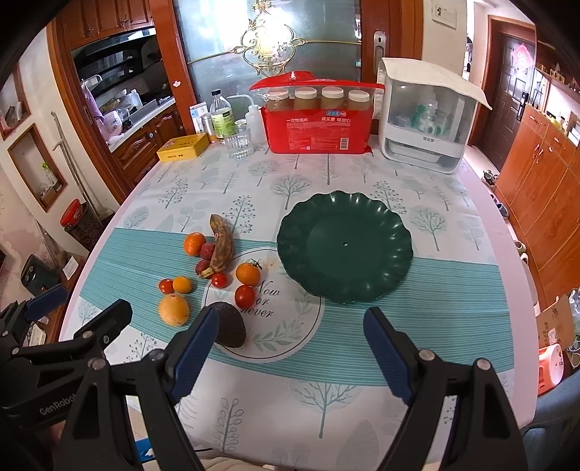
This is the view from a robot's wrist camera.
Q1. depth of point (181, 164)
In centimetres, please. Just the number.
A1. 64.6

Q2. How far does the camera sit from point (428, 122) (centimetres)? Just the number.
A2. 42.4

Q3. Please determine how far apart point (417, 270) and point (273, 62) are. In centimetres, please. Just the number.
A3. 73.1

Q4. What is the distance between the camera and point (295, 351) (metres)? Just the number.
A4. 0.298

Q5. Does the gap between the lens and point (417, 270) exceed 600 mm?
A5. No.

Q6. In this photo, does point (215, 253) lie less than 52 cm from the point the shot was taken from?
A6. Yes.

